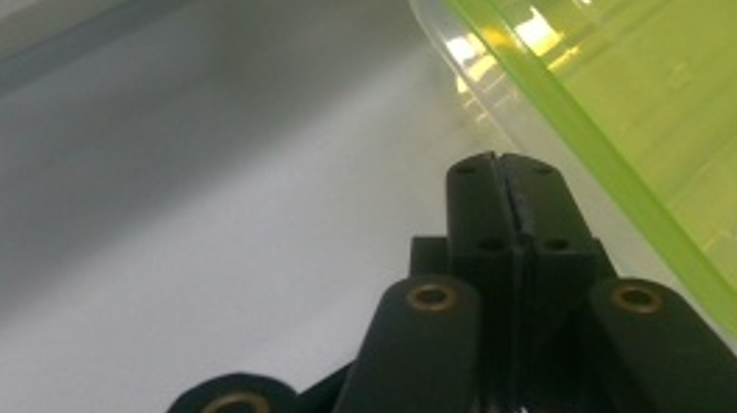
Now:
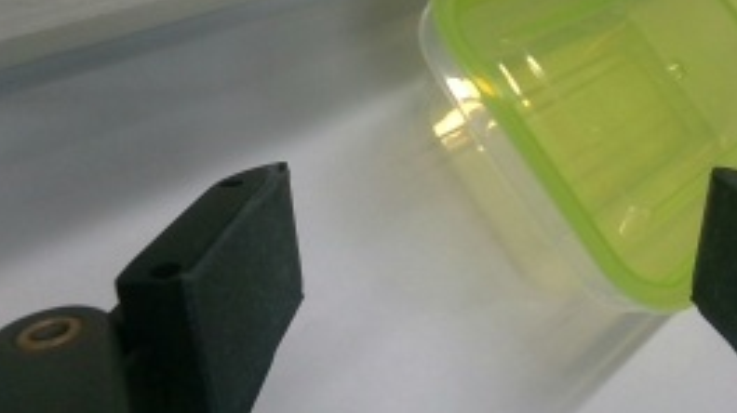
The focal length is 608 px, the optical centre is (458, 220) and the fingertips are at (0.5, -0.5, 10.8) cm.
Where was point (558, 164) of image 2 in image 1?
[612, 135]
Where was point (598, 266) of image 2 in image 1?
[685, 285]
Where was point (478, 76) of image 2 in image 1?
[491, 30]
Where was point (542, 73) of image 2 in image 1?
[592, 7]
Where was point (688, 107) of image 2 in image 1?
out of view
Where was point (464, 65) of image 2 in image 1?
[470, 18]
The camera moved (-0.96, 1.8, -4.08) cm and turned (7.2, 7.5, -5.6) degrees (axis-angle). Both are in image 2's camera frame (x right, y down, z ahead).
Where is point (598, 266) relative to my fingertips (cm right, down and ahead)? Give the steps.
Same point in image 1: (685, 285)
Lens distortion: small
With the camera's turn undone = (685, 285) rotated by (-7.2, -7.5, 5.6) degrees = (591, 378)
Disparity in y = 378 - 266 = 112 px
Pixels from centre = 378 - 220 = 158 px
Depth = (focal length * move down - pixels from centre * move ahead) / disparity = (608 * 1.8 - 158 * (-4.08)) / 112 = (1094.4 - (-644.64)) / 112 = 1739.04 / 112 = 15.5 cm
Right of the camera = (x - centre x) * depth / focal length = (598 - 458) * 15.5 / 608 = 3.6 cm
Down from the camera = (y - centre y) * depth / focal length = (266 - 220) * 15.5 / 608 = 1.2 cm
Offset = (right, down, depth) - fingertips = (3.6, 1.2, 15.5) - (0.5, -0.5, 10.8) = (3.1, 1.7, 4.7) cm
Is that point where the fingertips would close? no
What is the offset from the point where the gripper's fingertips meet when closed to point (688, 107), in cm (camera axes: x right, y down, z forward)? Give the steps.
Same point in image 1: out of view, so can't triangulate
Depth by eye: about 24.6 cm
Right of the camera = (x - centre x) * depth / focal length = (688 - 458) * 24.6 / 608 = 9.3 cm
Down from the camera = (y - centre y) * depth / focal length = (107 - 220) * 24.6 / 608 = -4.6 cm
Offset = (right, down, depth) - fingertips = (9.3, -4.6, 24.6) - (0.5, -0.5, 10.8) = (8.8, -4.1, 13.8) cm
Is that point where the fingertips would close? no
